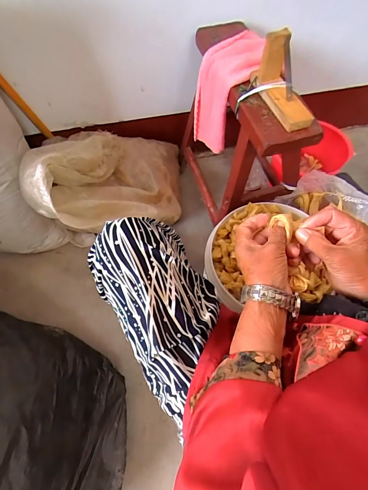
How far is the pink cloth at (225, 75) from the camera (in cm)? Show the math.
Edges: (245, 29), (197, 140)
Actual size ≈ 28.8 cm
Apparent size = √((245 - 197)² + (140 - 29)²) = 121 px
Focal length ≈ 280 px
Depth = focal length × actual size / apparent size = 280 × 28.8 / 121 = 66.6 cm
